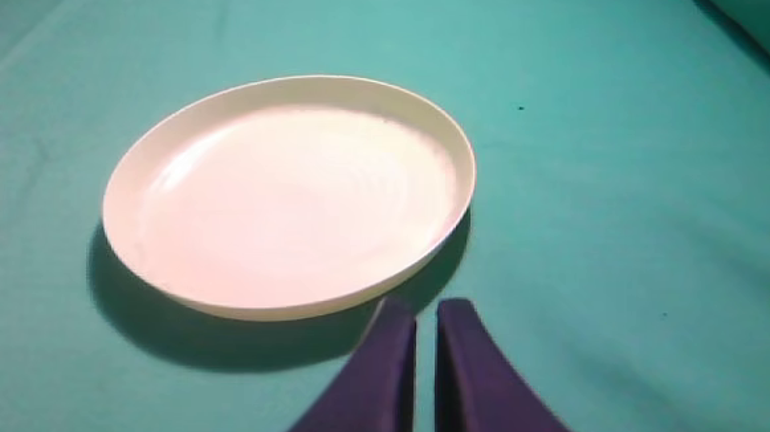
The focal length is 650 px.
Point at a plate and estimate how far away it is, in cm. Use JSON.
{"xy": [285, 195], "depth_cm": 34.9}
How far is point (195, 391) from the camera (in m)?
0.258
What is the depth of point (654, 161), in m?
0.377
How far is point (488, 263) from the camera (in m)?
0.313
